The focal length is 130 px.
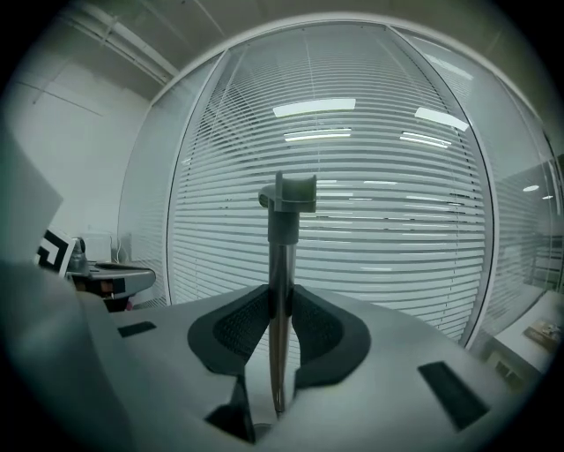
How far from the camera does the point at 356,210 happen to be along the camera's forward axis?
0.791ft

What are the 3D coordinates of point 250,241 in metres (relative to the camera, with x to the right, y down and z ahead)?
(-0.075, 0.042, 0.304)

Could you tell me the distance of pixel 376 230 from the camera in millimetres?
227

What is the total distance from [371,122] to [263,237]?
37.1cm

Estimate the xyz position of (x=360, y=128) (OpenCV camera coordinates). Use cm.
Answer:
(17.8, -21.8, 24.1)

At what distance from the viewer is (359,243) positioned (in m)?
0.236

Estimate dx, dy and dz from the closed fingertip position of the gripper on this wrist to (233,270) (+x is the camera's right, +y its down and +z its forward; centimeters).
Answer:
(-11.8, 6.5, 20.7)

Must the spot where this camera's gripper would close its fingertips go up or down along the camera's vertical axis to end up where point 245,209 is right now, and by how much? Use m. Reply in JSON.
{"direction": "up", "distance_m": 0.086}

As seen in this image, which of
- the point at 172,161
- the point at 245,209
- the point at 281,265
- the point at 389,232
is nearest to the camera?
the point at 281,265

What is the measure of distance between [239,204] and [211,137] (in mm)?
272

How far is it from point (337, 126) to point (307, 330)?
1.201 ft

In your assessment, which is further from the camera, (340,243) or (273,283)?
(340,243)

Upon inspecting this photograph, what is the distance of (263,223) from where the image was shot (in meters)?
0.297

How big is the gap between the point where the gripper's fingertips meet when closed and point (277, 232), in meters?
0.048

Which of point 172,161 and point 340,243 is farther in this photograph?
point 172,161

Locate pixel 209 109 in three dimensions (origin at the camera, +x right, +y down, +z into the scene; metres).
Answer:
(-0.286, -0.445, 0.383)

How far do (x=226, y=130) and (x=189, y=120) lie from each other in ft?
0.955

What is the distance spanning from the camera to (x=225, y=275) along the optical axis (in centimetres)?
32.0

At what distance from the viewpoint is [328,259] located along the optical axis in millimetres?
253

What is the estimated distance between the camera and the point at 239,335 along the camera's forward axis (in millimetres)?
66

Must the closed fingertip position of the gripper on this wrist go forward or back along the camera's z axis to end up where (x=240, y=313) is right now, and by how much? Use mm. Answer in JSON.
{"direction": "back", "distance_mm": 39}

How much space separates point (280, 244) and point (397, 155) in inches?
12.63

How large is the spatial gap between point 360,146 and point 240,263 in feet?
1.264

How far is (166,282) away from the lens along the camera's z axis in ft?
1.322

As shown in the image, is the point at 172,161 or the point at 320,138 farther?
the point at 172,161

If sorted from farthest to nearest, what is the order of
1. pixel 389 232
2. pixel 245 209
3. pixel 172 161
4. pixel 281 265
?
pixel 172 161, pixel 245 209, pixel 389 232, pixel 281 265

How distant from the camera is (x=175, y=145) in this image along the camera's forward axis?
0.433 m
